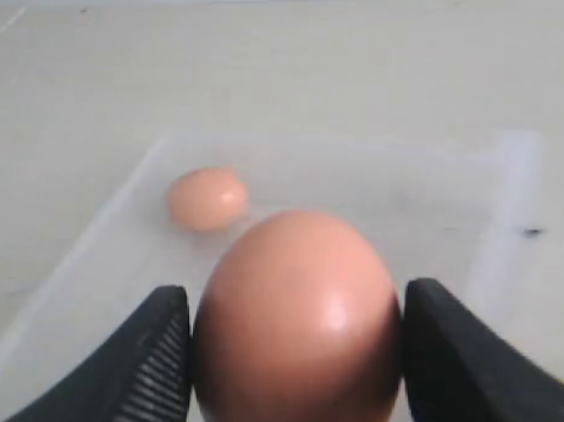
does the spot at pixel column 82, row 379 sit further than 5 cm away from the lens
(yes/no) yes
Let me know the depth of the spot at pixel column 270, row 112. Answer in a sentence. By my estimate, the spot at pixel column 270, row 112 is 48.1 cm from the camera.
How far does the camera sit from the spot at pixel column 151, row 22? Answer in a sentence. From the viewpoint of this photo, the spot at pixel column 151, row 22 is 63.7 cm away.
Is the spot at pixel column 358, row 140 further back in the scene than the spot at pixel column 326, row 312? (yes/no) yes
Does the spot at pixel column 444, row 18 appear closer to the camera than the spot at pixel column 562, row 128 in this picture? (yes/no) no
